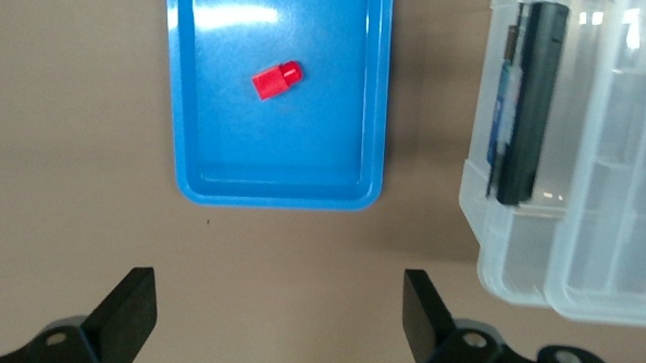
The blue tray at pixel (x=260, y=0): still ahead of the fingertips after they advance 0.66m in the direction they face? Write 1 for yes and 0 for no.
0

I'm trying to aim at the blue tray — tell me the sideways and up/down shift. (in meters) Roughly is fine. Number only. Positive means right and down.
(-0.05, -0.20)

